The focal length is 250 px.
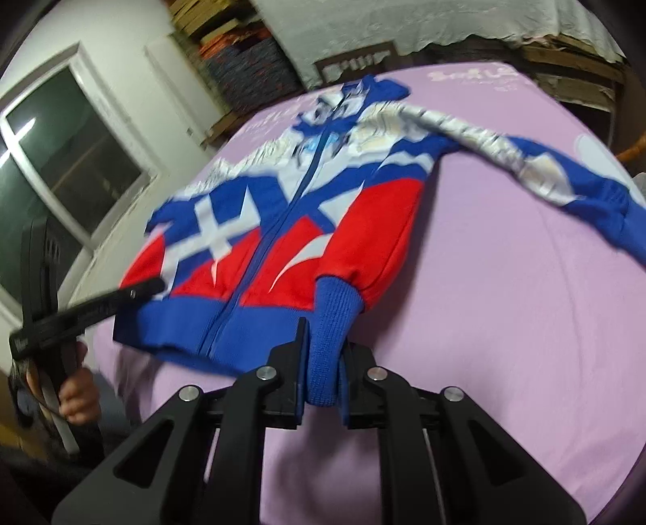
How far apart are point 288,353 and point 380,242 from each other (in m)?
0.077

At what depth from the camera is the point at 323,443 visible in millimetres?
125

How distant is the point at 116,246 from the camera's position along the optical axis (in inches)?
37.17

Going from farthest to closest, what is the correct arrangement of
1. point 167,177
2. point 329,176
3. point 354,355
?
point 167,177
point 329,176
point 354,355

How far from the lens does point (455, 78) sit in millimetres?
363

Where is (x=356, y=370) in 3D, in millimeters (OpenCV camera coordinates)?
(13, 38, 82)

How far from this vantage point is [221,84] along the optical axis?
1245 mm

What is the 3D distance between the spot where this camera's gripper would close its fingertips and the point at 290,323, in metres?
0.031

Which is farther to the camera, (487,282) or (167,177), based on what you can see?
(167,177)

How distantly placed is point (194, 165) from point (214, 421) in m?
1.598

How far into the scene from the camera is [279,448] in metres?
0.131

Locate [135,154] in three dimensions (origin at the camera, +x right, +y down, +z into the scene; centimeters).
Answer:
(-105.0, -62.8, 101.2)

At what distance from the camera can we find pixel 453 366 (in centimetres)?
12.4

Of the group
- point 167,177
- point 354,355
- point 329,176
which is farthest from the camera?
point 167,177

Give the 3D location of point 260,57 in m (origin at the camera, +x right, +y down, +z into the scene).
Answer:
(-0.356, -1.229, 1.062)

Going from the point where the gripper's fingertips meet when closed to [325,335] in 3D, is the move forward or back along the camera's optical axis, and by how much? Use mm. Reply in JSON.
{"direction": "back", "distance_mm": 30}

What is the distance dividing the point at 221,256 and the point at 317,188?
0.126 metres

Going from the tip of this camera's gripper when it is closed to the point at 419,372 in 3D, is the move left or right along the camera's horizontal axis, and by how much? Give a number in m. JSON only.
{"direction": "right", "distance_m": 0.059}

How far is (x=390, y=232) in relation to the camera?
0.138 metres

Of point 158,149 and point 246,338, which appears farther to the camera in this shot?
point 158,149

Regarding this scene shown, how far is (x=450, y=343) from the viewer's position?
0.133 m

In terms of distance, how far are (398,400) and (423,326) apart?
0.094 meters

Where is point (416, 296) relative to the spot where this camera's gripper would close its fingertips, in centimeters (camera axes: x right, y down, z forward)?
(6.5, -1.5, 3.2)

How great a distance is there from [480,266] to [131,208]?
56.52 inches

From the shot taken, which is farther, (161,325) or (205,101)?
(205,101)

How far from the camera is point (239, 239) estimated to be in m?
0.258

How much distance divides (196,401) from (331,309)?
0.222 feet
